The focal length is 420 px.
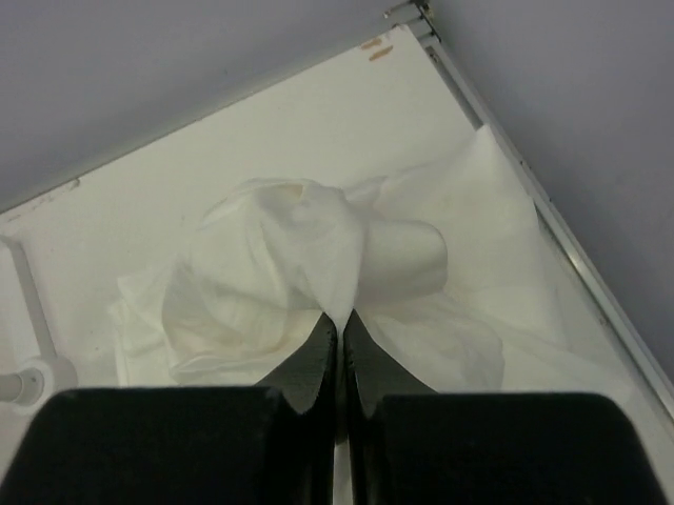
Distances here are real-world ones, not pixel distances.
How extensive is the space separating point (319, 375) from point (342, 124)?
41.9 cm

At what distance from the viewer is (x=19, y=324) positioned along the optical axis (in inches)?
17.08

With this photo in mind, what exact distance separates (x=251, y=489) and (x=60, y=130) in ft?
1.875

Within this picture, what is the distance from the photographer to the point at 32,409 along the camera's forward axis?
1.300 feet

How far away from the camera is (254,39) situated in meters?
0.470

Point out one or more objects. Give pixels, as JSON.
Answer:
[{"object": "skirt", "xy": [284, 253]}]

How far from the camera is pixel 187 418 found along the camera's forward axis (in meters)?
0.033

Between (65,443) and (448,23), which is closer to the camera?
(65,443)

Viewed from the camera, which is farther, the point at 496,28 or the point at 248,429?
the point at 496,28

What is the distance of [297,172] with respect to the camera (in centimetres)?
45.7

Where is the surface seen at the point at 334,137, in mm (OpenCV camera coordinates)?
(-12, -137, 464)

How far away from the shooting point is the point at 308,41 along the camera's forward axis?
0.501 meters

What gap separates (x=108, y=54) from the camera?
41.8 centimetres

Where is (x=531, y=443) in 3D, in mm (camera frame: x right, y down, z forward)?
(14, 14, 31)

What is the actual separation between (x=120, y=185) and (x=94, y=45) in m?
0.151

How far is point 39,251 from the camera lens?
479 mm

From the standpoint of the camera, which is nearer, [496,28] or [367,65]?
[496,28]

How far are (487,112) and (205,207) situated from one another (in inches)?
12.95
